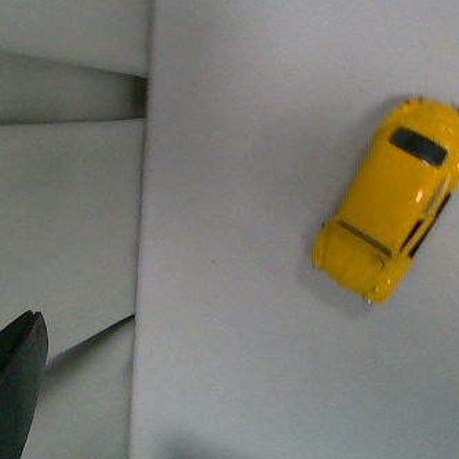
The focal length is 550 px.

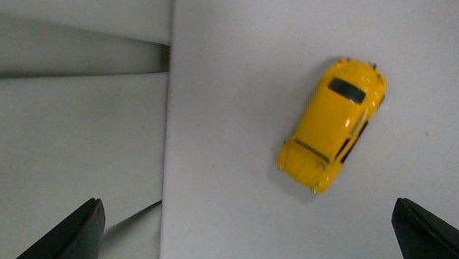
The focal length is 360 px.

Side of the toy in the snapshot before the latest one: right.
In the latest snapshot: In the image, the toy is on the right.
